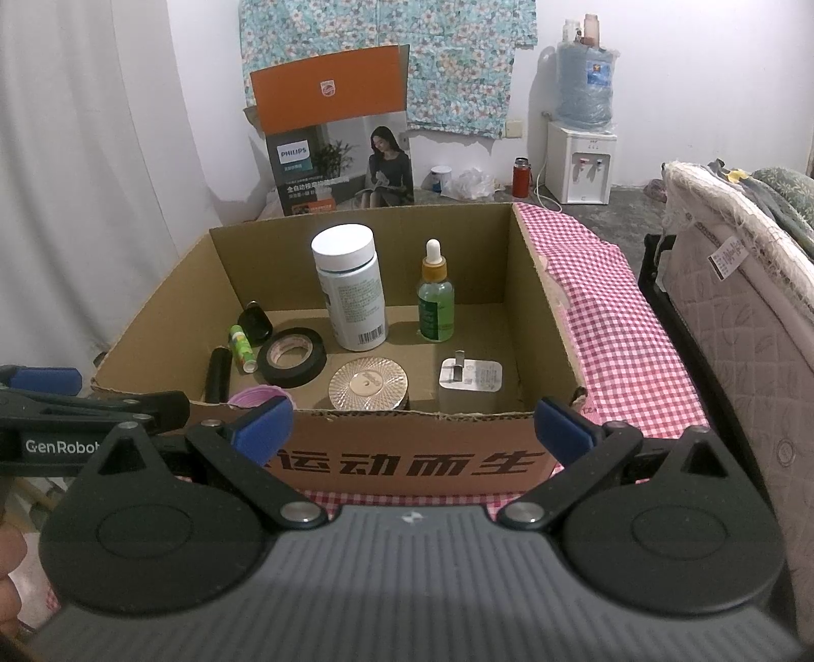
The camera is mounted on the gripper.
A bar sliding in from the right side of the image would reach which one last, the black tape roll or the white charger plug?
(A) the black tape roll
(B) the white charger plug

A

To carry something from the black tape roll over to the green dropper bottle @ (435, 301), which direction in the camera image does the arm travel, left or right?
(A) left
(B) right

B

